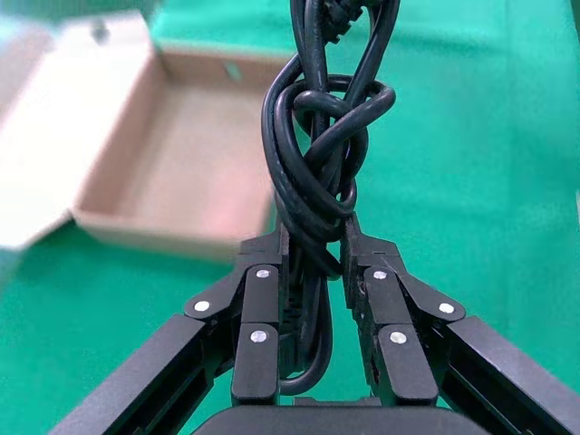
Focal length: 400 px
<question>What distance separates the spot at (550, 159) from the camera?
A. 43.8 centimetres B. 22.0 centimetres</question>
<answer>A</answer>
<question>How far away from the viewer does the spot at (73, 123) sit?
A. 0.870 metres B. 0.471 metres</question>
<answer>B</answer>
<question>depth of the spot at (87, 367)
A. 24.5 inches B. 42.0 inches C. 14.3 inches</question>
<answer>C</answer>
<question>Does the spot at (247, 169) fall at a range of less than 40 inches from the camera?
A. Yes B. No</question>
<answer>A</answer>
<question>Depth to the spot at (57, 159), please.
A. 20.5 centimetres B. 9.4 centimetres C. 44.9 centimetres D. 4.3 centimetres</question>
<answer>C</answer>
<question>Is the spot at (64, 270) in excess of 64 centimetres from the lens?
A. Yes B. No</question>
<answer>B</answer>
